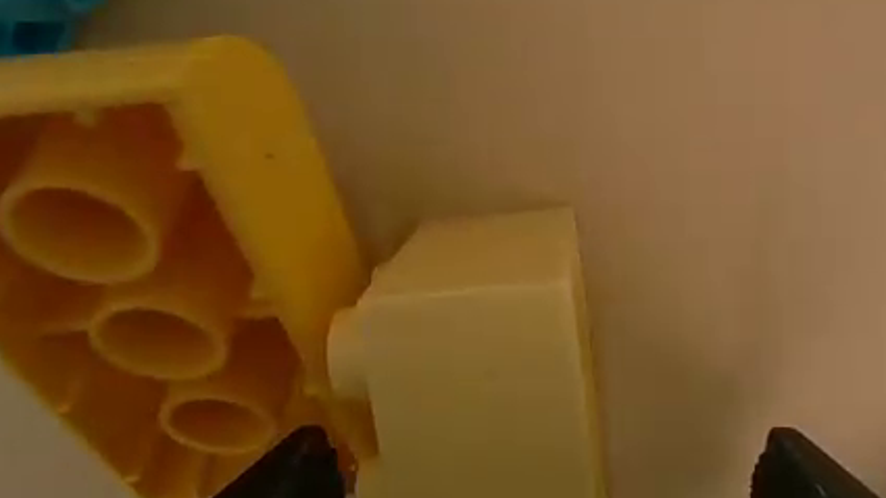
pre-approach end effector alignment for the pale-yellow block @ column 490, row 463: Left: 0.5 centimeters; up: 1.2 centimeters
